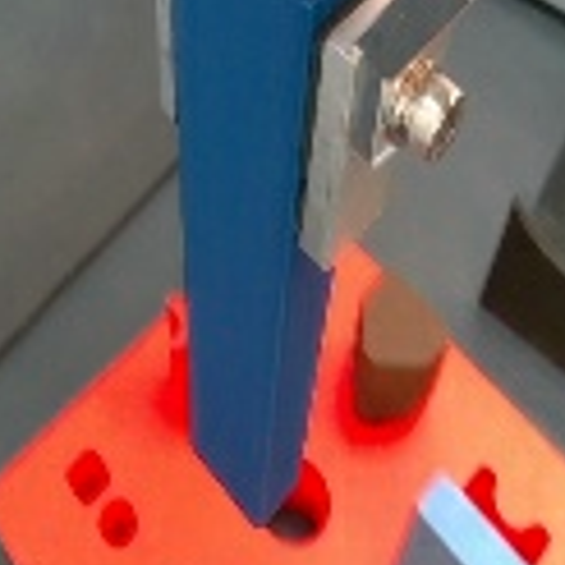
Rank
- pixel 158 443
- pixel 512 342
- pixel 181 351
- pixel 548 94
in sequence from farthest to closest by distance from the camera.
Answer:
1. pixel 548 94
2. pixel 512 342
3. pixel 158 443
4. pixel 181 351

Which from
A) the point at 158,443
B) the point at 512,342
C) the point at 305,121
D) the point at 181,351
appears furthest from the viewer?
the point at 512,342

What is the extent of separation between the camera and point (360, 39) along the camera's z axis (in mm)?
115

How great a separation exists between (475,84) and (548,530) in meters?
0.294

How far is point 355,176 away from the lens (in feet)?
0.438

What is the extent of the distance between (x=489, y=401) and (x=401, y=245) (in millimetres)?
130

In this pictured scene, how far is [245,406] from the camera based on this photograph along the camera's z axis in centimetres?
20.0

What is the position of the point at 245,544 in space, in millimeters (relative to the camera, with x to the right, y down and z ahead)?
(-18, 95, 346)

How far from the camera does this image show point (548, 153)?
21.23 inches

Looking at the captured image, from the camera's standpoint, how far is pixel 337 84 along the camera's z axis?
119 mm

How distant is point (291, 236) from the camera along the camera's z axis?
151mm

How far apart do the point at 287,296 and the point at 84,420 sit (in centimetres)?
23.8

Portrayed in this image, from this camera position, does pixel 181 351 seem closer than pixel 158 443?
Yes

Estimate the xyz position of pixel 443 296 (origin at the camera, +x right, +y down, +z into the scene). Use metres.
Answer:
(0.103, 0.007, 0.478)

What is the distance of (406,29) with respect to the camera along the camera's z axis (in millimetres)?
117

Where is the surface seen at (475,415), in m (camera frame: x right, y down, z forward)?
(0.099, 0.052, 0.383)

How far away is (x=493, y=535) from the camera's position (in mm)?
250

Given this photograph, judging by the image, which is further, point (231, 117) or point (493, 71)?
point (493, 71)

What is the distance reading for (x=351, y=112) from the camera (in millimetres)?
121

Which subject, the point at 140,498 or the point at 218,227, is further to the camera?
the point at 140,498

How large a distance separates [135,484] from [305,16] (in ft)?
0.902

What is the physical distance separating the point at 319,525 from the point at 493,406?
104 mm

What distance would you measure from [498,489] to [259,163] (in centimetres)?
26.5
